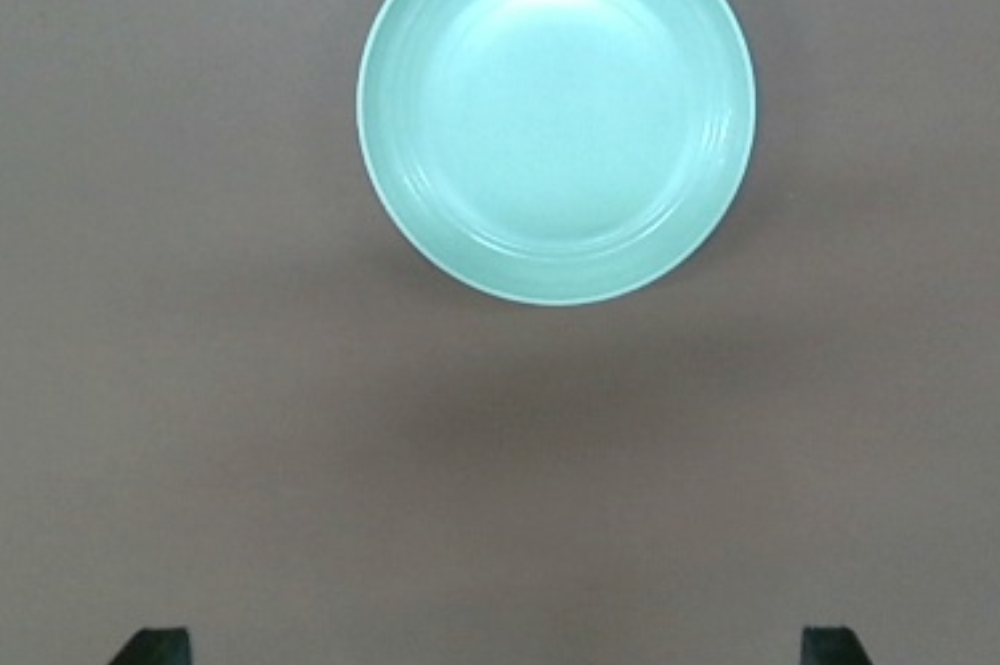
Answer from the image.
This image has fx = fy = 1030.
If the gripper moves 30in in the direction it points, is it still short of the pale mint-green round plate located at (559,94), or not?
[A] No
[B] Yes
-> A
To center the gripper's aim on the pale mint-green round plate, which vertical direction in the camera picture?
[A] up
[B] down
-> A
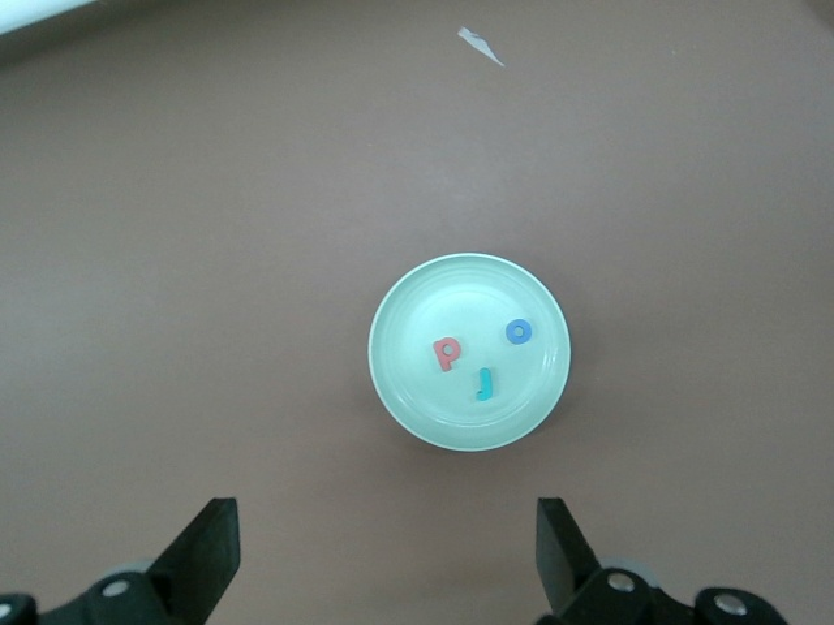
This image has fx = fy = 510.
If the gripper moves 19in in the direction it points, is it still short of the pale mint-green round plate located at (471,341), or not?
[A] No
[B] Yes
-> A
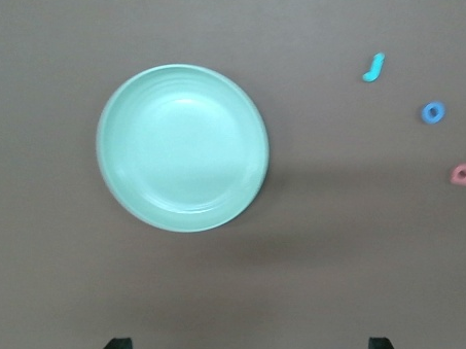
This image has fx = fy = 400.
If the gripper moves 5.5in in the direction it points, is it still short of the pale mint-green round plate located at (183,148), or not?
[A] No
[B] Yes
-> B
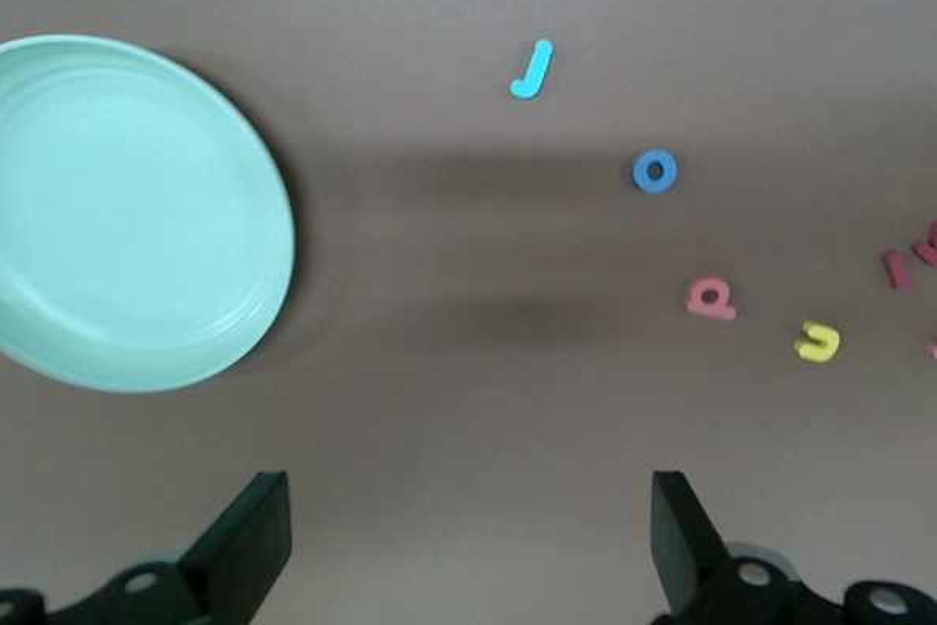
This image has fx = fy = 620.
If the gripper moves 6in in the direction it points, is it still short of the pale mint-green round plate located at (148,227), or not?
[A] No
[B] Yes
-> B
